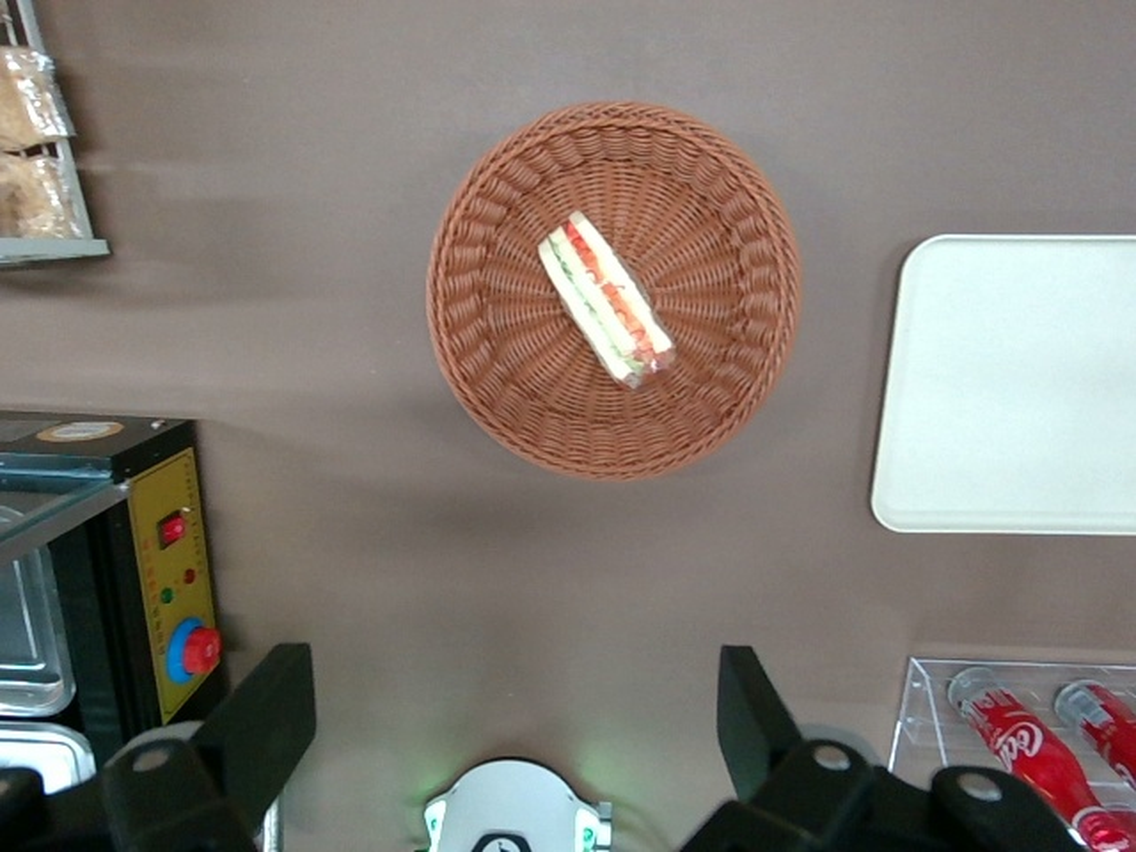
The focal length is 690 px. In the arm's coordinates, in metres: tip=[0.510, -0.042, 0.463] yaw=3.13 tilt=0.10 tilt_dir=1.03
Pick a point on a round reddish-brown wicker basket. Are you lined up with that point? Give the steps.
Round reddish-brown wicker basket: pixel (480, 355)
Going straight down, the gripper lands at: (581, 367)
Gap right in the picture ≈ -0.085 m
Gap up in the picture ≈ 0.011 m
Picture right, in the arm's axes = (cos(yaw), sin(yaw)) = (cos(3.13), sin(3.13)) = (-1.000, 0.012)
Picture up, in the arm's axes = (-sin(yaw), cos(yaw)) = (-0.012, -1.000)
Move = gap right × picture right + gap up × picture up = -0.085 × (-1.000, 0.012) + 0.011 × (-0.012, -1.000) = (0.085, -0.012) m
Target = tip + move = (0.510, -0.042) + (0.085, -0.012) = (0.595, -0.054) m
Distance to move = √(0.085² + (-0.012)²) = 0.086 m
Lined up (within 0.02 m)? 0.086 ≥ 0.02, so no
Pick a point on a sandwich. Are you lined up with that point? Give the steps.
Sandwich: pixel (607, 302)
Going straight down, the gripper lands at: (581, 367)
Gap right in the picture ≈ 0.022 m
Gap up in the picture ≈ 0.060 m
Picture right, in the arm's axes = (cos(yaw), sin(yaw)) = (cos(3.13), sin(3.13)) = (-1.000, 0.012)
Picture up, in the arm's axes = (-sin(yaw), cos(yaw)) = (-0.012, -1.000)
Move = gap right × picture right + gap up × picture up = 0.022 × (-1.000, 0.012) + 0.060 × (-0.012, -1.000) = (-0.023, -0.060) m
Target = tip + move = (0.510, -0.042) + (-0.023, -0.060) = (0.487, -0.102) m
Distance to move = √((-0.023)² + (-0.060)²) = 0.064 m
Lined up (within 0.02 m)? 0.064 ≥ 0.02, so no
